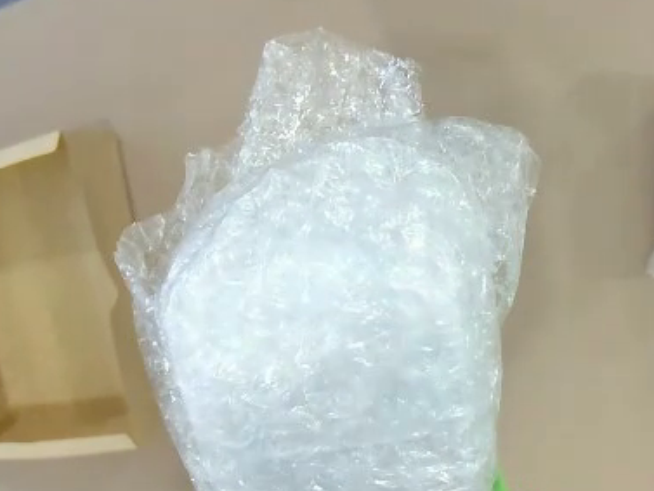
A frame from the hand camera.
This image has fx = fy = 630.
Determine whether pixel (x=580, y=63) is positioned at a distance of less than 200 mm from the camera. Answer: Nope.
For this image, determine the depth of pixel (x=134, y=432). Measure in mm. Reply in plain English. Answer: The distance between the lens and pixel (x=134, y=432) is 449 mm.
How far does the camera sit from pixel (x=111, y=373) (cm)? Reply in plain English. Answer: Pixel (x=111, y=373) is at a depth of 53.5 cm.
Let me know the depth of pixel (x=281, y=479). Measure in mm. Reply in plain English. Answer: From the lens, pixel (x=281, y=479) is about 98 mm away.
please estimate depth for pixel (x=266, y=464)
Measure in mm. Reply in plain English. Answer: Pixel (x=266, y=464) has a depth from the camera of 98 mm.
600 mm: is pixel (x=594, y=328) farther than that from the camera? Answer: Nope.
